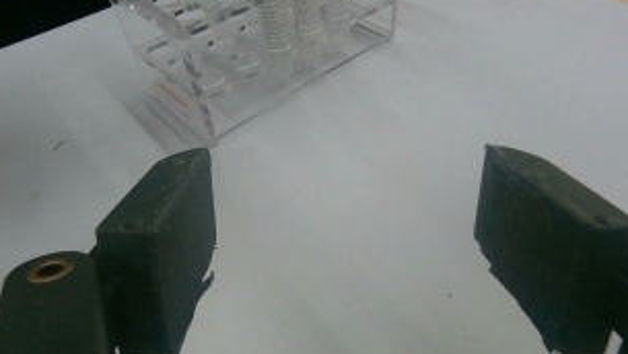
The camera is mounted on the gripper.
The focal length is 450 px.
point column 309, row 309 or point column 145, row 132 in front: point column 309, row 309
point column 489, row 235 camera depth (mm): 98
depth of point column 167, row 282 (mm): 75
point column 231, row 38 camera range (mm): 236
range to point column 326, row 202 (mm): 220
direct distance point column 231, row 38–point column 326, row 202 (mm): 100
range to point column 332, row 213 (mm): 215
